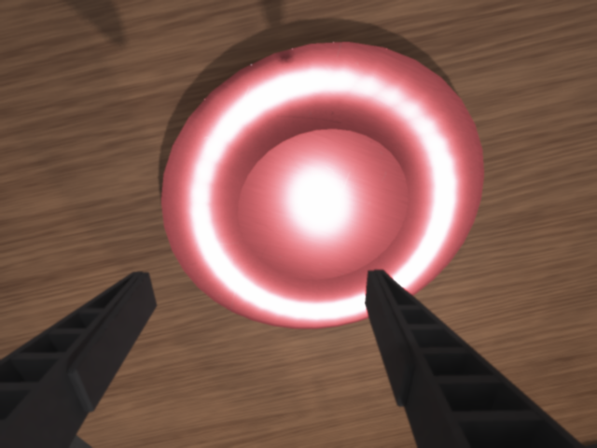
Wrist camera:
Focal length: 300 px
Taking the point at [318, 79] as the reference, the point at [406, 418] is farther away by 23.1 cm.
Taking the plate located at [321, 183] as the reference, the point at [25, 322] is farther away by 4.3 cm.
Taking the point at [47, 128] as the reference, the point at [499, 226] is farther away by 6.8 cm.
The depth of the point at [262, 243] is 21.4 cm.
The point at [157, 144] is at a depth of 17.5 cm.
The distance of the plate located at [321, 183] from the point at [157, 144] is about 10.0 cm.
